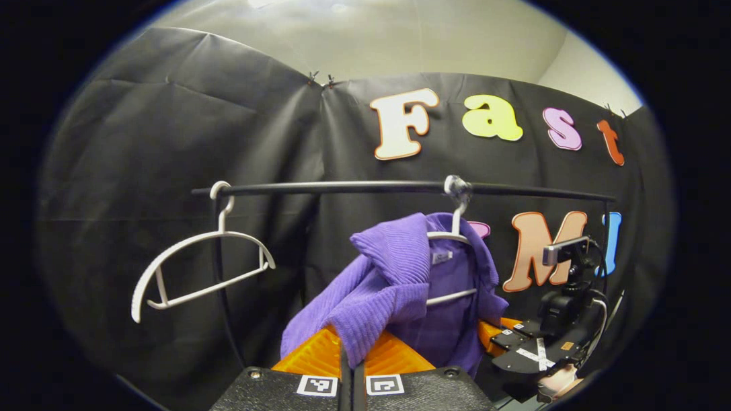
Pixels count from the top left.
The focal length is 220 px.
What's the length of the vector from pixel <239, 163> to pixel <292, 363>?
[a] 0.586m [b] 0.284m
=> a
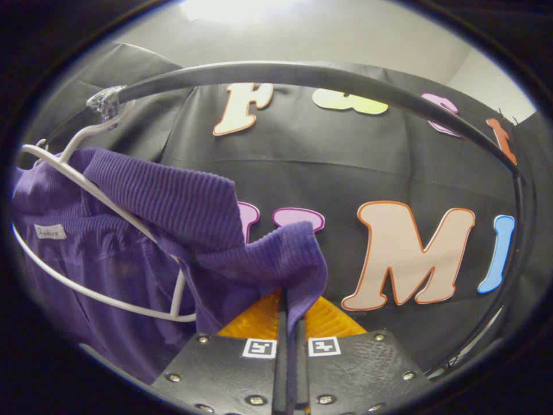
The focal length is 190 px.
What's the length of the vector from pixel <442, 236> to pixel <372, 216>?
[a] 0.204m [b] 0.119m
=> a
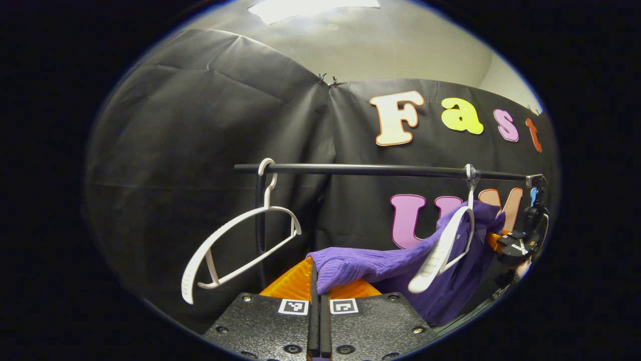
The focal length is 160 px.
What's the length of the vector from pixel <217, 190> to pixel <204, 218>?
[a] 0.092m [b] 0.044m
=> a
